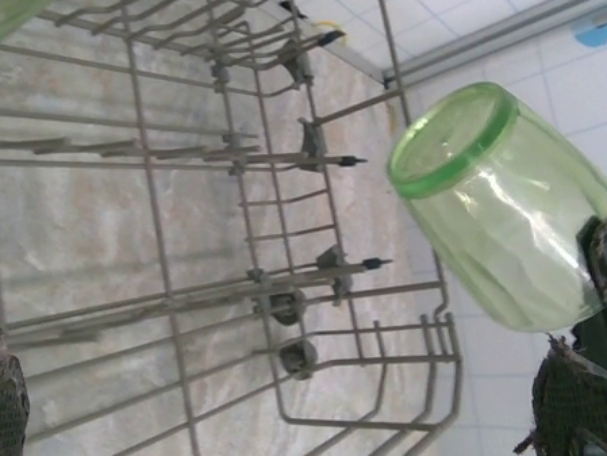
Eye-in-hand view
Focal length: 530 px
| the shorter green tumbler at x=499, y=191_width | 7.4 centimetres |
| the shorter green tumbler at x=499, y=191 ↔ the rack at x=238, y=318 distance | 27.2 centimetres |
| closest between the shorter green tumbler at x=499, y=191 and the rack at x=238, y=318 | The shorter green tumbler |
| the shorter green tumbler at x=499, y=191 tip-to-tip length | 10.6 centimetres |
